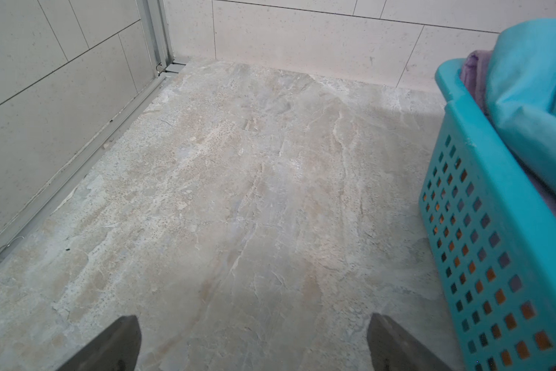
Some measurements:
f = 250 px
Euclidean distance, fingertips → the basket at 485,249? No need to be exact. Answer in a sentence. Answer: The distance separating the basket at 485,249 from the fingertips is 12 cm.
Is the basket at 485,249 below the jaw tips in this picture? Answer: No.
